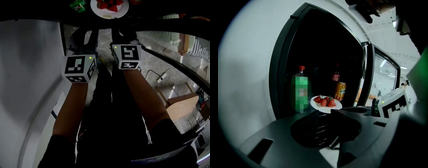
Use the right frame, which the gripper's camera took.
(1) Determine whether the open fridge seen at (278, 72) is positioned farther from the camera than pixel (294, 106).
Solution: no
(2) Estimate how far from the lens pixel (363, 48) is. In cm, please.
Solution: Roughly 21.5 centimetres.
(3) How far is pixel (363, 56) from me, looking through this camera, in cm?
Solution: Somewhere near 22.2 centimetres.
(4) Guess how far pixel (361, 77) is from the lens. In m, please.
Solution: Roughly 0.245 metres.
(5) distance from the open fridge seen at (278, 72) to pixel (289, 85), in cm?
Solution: 6.2 centimetres
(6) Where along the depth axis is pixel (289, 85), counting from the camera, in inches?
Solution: That's 5.2 inches.
